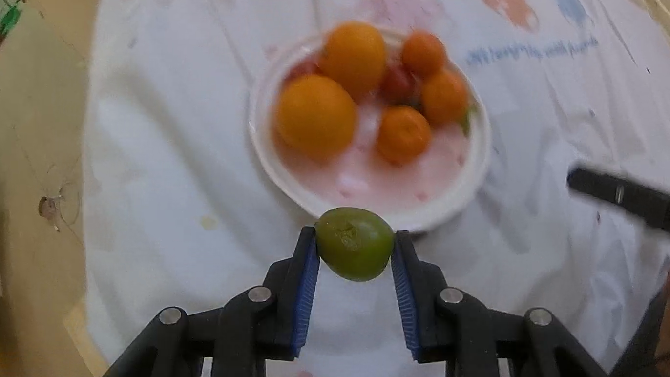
<question>Quick one: depth of the small green fruit (metres)? Reply in plain English.</question>
<answer>0.107 metres.</answer>
<question>Give me the depth of the white plate. Answer in metres. Reply in plain English.</question>
<answer>Depth: 0.208 metres.</answer>
<question>check: width of the small green fruit < 0.012 metres? Return a boolean.</question>
<answer>False</answer>
<question>What's the distance between the small green fruit at <356, 240> and the white plate at <431, 213> (metres)? Reply in plain English.</question>
<answer>~0.115 metres</answer>
